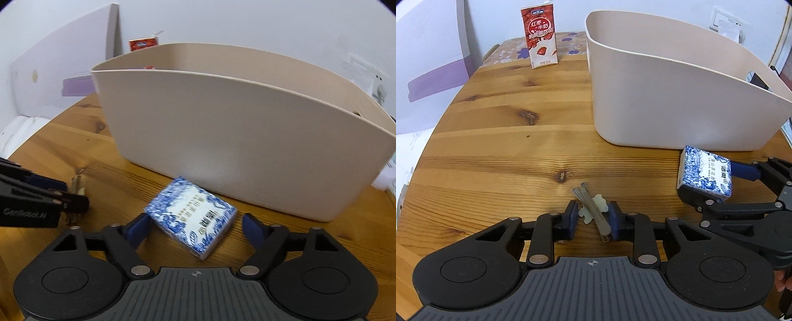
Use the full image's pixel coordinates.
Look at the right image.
How far back from the lens is the red milk carton at (540,37)? I need it in m. Number only.
0.268
How far back from the lens is the wooden table at (500,138)? I need it in m. Number only.
0.215
How far back from the lens is the bin at (668,99)? I need it in m. Number only.
0.132
How far back from the lens is the point at (584,188)? I need it in m. Number only.
0.170
How far back from the lens is the point at (702,88)? I need it in m. Number only.
0.116
How far back from the lens is the point at (441,190)? I need it in m. Number only.
0.171
depth from camera for the point at (591,244)
I need it in m. Number only.
0.151
